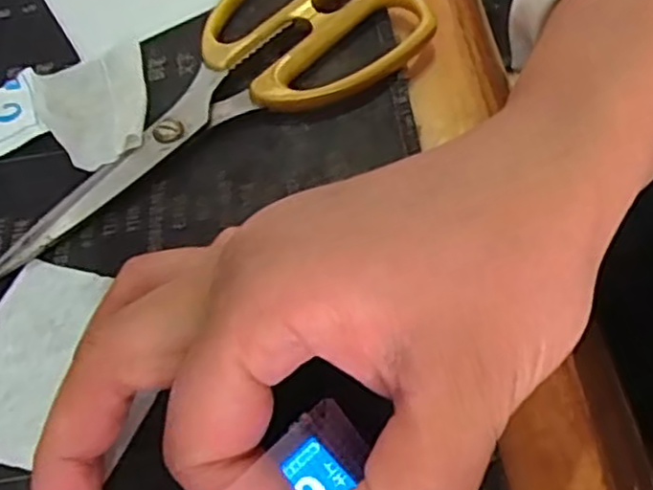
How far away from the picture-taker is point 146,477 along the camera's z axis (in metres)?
0.20

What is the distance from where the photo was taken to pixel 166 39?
0.953 ft

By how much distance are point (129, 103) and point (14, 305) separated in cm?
8.6

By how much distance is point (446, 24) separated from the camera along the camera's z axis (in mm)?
282

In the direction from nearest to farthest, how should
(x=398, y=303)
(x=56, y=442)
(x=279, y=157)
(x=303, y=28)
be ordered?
(x=398, y=303)
(x=56, y=442)
(x=279, y=157)
(x=303, y=28)

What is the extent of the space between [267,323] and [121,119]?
14.8 cm

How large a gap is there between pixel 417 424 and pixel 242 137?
146 millimetres

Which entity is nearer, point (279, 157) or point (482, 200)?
point (482, 200)

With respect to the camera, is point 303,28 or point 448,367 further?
point 303,28

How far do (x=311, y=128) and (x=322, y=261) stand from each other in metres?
0.12

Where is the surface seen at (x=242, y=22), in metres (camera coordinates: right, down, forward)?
(-0.035, -0.093, 0.293)

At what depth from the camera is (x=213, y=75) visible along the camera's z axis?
26.6 cm

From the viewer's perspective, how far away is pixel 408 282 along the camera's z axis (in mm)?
144

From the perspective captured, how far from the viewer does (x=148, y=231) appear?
0.24 metres

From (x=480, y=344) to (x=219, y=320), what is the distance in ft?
0.18

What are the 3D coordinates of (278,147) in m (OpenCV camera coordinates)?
(-0.017, -0.035, 0.256)

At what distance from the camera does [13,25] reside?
0.999ft

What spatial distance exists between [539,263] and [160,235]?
13.6 cm

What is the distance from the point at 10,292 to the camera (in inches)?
8.95

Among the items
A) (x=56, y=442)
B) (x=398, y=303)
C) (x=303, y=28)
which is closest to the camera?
(x=398, y=303)

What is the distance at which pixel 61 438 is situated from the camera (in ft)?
0.57

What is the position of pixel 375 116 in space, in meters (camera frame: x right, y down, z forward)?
(0.018, -0.047, 0.256)

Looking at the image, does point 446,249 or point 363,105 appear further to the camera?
point 363,105
